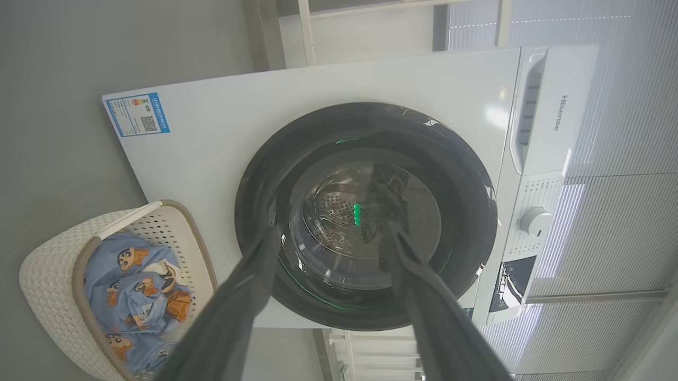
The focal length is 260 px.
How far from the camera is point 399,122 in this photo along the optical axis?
368 mm

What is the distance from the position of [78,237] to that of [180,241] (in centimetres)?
16.9

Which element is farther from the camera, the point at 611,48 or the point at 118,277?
the point at 611,48

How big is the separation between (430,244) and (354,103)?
30.6cm

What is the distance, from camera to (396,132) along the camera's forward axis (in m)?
0.380

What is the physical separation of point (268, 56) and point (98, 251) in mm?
738

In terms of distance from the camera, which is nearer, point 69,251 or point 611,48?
point 69,251

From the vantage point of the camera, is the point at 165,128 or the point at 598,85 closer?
the point at 165,128

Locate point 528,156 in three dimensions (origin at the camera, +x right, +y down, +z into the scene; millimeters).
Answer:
(304, -44, 412)

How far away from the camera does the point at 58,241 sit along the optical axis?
343mm

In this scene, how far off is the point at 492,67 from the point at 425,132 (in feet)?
0.430

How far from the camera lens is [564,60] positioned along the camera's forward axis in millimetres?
348

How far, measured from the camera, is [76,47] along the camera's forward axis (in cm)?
40.6

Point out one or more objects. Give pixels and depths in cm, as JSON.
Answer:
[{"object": "round white dial", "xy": [536, 221], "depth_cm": 44.8}]

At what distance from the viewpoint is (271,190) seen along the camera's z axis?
0.455 metres

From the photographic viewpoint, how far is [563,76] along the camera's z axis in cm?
35.7

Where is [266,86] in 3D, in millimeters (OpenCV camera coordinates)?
(-109, -148, 399)

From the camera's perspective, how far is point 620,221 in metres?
1.260
